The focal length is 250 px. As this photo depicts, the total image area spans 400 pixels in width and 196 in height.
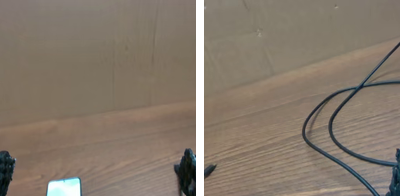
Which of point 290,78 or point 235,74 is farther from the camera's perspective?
point 235,74

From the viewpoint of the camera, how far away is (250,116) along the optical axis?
1.702 ft

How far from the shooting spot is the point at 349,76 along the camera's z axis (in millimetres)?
518

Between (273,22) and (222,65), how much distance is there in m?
0.184

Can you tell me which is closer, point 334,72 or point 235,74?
point 334,72

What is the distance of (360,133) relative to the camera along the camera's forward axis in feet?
1.226

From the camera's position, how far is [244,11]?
57.5 cm

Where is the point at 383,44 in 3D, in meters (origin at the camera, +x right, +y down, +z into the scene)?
(0.185, -0.124, 0.593)

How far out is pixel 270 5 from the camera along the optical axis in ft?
1.857

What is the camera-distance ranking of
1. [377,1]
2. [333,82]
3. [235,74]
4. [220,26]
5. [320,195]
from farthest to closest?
1. [235,74]
2. [220,26]
3. [377,1]
4. [333,82]
5. [320,195]

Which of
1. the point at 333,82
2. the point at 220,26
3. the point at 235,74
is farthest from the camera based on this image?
the point at 235,74

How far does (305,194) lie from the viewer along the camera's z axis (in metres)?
0.316

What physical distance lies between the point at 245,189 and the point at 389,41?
445 millimetres

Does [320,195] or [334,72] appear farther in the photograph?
[334,72]

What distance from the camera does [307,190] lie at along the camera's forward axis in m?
0.319

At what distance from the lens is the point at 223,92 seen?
672mm

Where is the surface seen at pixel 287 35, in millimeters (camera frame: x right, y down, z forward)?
(-36, -151, 602)

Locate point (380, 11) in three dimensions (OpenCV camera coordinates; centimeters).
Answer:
(17.3, -19.2, 56.8)

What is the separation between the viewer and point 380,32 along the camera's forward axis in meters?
0.592

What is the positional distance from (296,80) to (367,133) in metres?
0.255

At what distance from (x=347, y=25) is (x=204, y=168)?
43.1cm

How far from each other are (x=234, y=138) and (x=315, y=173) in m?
0.195

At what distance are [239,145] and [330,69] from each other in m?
0.264
